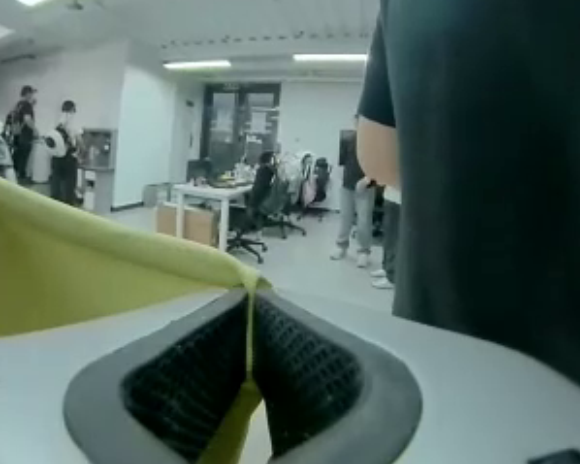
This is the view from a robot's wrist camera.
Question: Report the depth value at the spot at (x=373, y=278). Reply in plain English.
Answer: The camera depth at the spot at (x=373, y=278) is 293 cm.

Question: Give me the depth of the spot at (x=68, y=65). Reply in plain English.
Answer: The distance between the camera and the spot at (x=68, y=65) comes out to 335 cm.

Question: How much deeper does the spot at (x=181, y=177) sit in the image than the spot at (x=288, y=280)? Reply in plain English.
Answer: The distance from the camera to the spot at (x=181, y=177) minus the distance to the spot at (x=288, y=280) comes out to 225 cm.

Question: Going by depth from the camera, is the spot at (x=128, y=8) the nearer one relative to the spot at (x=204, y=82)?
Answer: yes

